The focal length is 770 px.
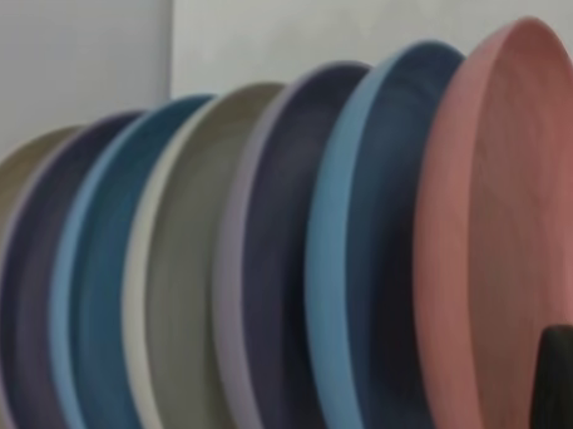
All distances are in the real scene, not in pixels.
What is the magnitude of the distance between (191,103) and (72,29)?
22.1cm

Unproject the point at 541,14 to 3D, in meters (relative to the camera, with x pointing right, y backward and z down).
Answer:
(0.140, -0.419, -0.111)

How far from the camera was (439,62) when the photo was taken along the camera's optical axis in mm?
290

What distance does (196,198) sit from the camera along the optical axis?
285 millimetres

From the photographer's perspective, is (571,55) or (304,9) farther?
(304,9)

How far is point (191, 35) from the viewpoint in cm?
54.3

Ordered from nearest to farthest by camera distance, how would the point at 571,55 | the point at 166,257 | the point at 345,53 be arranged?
the point at 166,257 < the point at 571,55 < the point at 345,53

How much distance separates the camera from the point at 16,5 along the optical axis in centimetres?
47.9

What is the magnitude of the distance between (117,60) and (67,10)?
0.148ft

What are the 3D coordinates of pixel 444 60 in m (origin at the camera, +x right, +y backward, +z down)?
(0.061, -0.292, -0.059)

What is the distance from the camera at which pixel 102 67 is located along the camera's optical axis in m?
0.523

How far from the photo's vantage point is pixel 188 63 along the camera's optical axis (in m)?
0.541

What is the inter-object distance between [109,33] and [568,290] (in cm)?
35.0

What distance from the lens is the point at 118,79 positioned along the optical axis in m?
0.531

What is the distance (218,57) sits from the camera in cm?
52.8

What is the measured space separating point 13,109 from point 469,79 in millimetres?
325

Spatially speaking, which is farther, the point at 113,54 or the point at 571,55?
the point at 113,54

